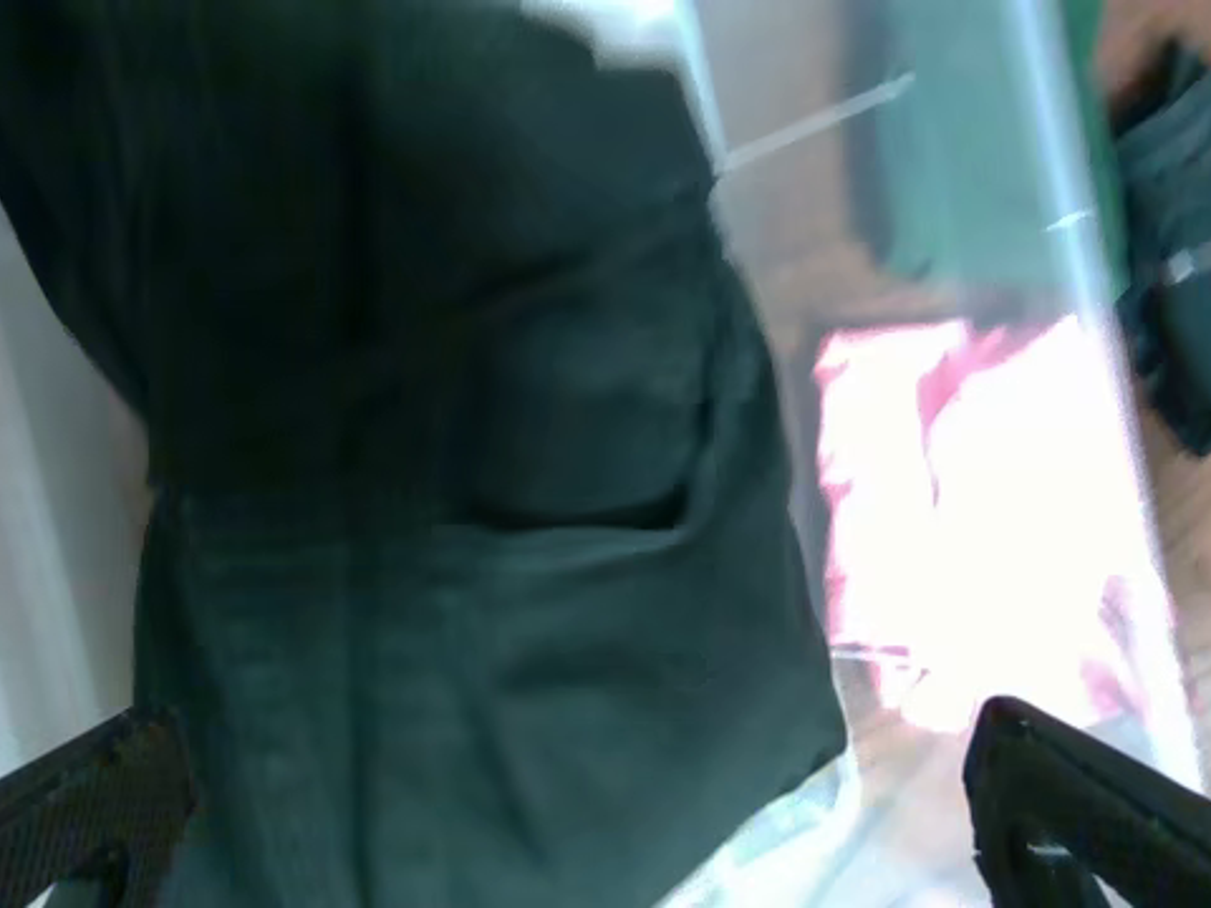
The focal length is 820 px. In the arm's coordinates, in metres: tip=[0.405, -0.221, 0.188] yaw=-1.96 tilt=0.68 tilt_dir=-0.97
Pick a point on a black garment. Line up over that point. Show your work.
Black garment: pixel (359, 213)
Where the gripper would land: (333, 613)
Error right in the picture ~ 0.003 m
Error up in the picture ~ 0.121 m
Picture right, in the arm's axes = (cos(yaw), sin(yaw)) = (cos(-1.96), sin(-1.96)) = (-0.379, -0.925)
Picture up, in the arm's axes = (-sin(yaw), cos(yaw)) = (0.925, -0.379)
Move = error right * picture right + error up * picture up = 0.003 * (-0.379, -0.925) + 0.121 * (0.925, -0.379) = (0.111, -0.049) m
Goal = tip + move = (0.405, -0.221) + (0.111, -0.049) = (0.516, -0.270) m
Length of the move = sqrt(0.111**2 + (-0.049)**2) = 0.121 m
Lined up to begin with (within 0.02 m)? 0.121 >= 0.02, so no
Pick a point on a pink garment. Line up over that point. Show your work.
Pink garment: pixel (992, 576)
Where the gripper would land: (333, 613)
Error right in the picture ~ 0.268 m
Error up in the picture ~ 0.007 m
Picture right, in the arm's axes = (cos(yaw), sin(yaw)) = (cos(-1.96), sin(-1.96)) = (-0.379, -0.925)
Picture up, in the arm's axes = (-sin(yaw), cos(yaw)) = (0.925, -0.379)
Move = error right * picture right + error up * picture up = 0.268 * (-0.379, -0.925) + 0.007 * (0.925, -0.379) = (-0.095, -0.251) m
Goal = tip + move = (0.405, -0.221) + (-0.095, -0.251) = (0.310, -0.472) m
Length of the move = sqrt((-0.095)**2 + (-0.251)**2) = 0.268 m
Lined up to begin with (within 0.02 m)? 0.268 >= 0.02, so no
